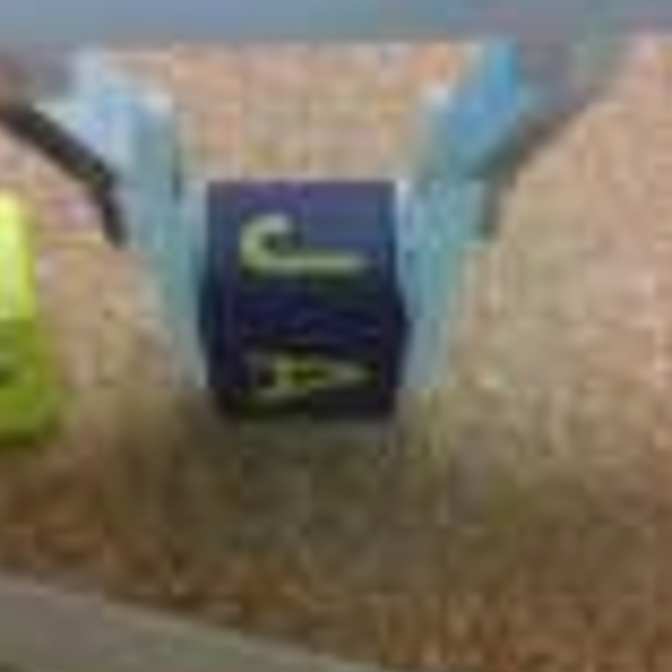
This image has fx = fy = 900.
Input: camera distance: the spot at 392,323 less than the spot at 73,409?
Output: Yes
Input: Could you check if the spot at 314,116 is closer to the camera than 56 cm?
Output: Yes
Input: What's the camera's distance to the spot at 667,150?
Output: About 27.6 cm
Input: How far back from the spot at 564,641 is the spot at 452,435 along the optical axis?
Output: About 2.8 cm
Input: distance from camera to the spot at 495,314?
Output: About 22.7 cm
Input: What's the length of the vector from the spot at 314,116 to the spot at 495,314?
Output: About 8.7 cm
